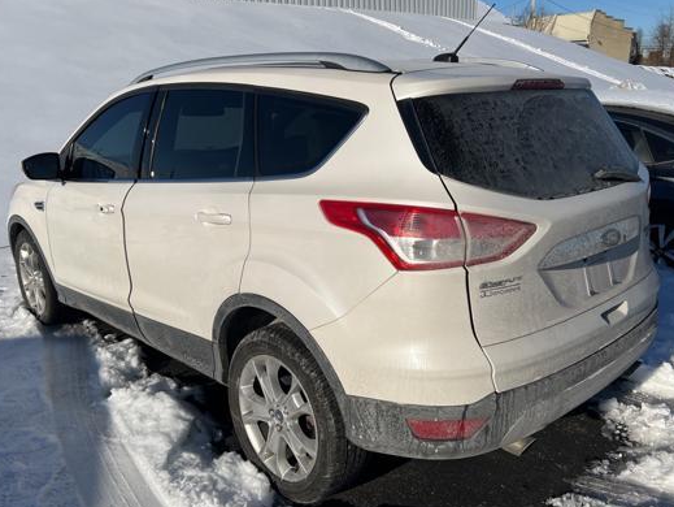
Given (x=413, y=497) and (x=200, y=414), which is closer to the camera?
(x=413, y=497)

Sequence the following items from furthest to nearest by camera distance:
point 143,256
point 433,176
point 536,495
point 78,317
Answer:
1. point 78,317
2. point 143,256
3. point 536,495
4. point 433,176

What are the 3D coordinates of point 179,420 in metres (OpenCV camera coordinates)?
(-0.81, 0.86, 3.23)

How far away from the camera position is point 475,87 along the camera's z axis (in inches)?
95.0

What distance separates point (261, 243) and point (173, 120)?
3.84 ft

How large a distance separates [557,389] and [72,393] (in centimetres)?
267

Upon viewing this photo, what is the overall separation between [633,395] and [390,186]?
223 centimetres

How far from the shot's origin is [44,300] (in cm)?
458

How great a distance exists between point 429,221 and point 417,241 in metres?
0.08

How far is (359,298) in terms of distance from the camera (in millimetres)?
2230

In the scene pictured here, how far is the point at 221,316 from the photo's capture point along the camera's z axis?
9.43 ft

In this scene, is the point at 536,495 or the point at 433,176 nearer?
the point at 433,176

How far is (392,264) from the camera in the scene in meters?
2.15

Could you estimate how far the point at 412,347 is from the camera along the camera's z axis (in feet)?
7.07

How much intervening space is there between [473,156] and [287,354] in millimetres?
1056

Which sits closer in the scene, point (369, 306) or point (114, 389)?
point (369, 306)

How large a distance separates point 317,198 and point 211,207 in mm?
678

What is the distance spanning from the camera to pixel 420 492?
282 cm

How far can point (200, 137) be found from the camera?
315cm

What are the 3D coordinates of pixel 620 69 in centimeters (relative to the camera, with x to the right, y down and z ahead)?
(1148, -745, 2519)

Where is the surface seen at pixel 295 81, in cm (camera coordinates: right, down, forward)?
(-18, -73, 268)

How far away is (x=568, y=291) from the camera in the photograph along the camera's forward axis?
241cm

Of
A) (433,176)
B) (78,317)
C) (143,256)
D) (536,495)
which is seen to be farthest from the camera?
(78,317)
